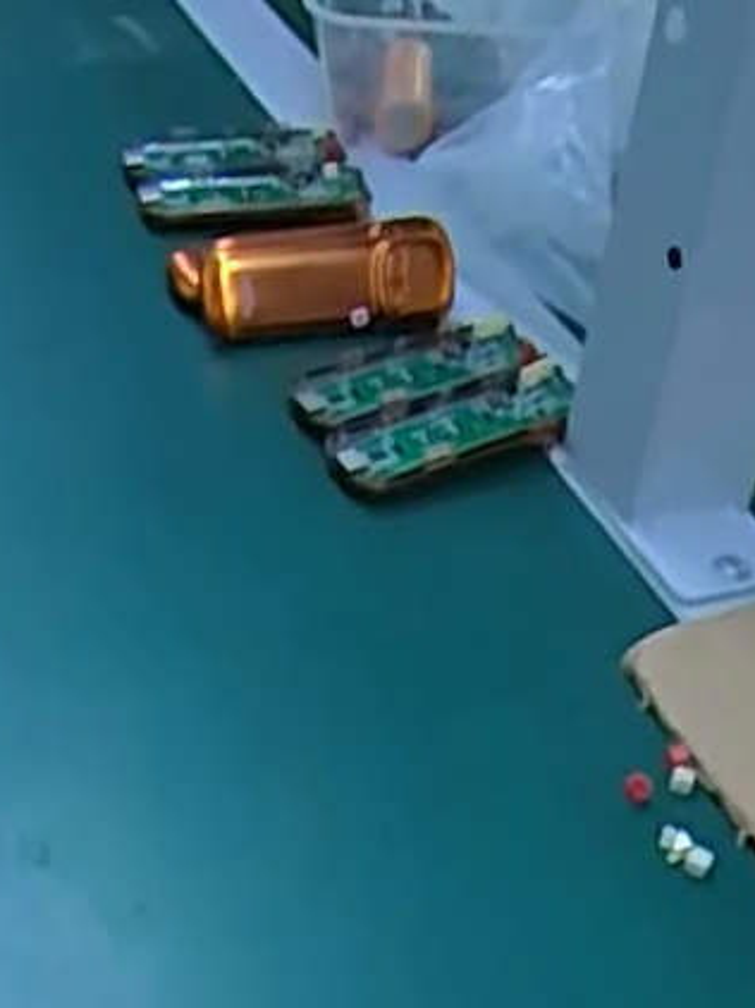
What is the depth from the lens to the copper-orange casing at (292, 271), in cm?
51.1
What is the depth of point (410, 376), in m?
0.49
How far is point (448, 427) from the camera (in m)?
0.46
